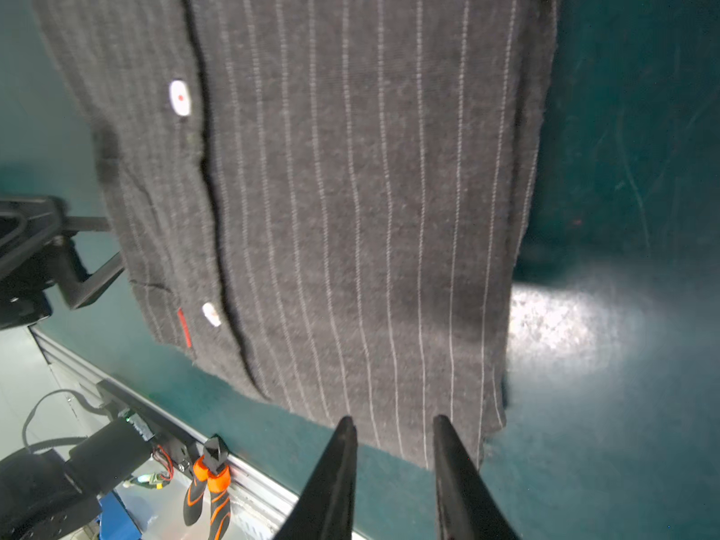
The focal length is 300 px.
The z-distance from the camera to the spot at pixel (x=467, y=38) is 0.08 m.
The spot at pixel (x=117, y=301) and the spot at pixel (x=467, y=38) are 0.40 m apart.
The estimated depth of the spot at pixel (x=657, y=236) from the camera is 0.09 m.
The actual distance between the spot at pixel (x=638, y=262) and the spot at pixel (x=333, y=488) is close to 0.11 m.
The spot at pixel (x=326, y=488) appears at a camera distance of 0.07 m.
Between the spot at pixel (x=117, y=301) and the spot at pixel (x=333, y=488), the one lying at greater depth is the spot at pixel (x=117, y=301).
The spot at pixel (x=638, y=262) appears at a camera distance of 0.09 m.
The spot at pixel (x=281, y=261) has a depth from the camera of 0.13 m.
